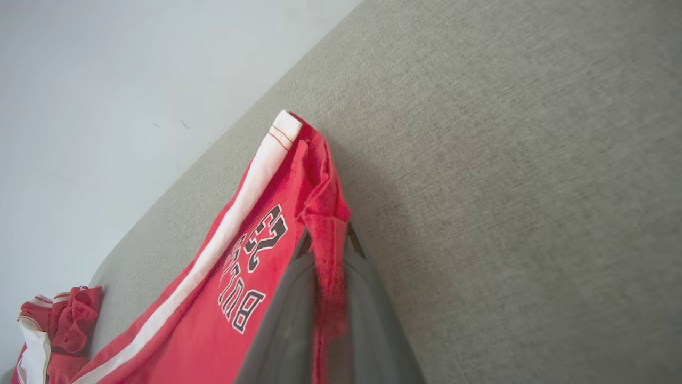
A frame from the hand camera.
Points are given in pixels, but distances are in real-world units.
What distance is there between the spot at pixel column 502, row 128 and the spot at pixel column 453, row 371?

About 8.7 cm

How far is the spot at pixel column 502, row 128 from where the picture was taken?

About 9.6 cm

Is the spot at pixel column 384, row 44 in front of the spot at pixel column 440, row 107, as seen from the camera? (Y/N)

N

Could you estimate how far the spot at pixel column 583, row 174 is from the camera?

About 7.7 cm

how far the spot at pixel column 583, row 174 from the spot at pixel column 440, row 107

About 6.0 cm

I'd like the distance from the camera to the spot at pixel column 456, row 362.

About 8.5 cm

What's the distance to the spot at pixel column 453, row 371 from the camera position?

About 8.5 cm

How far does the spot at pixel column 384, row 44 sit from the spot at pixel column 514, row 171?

About 12.1 cm

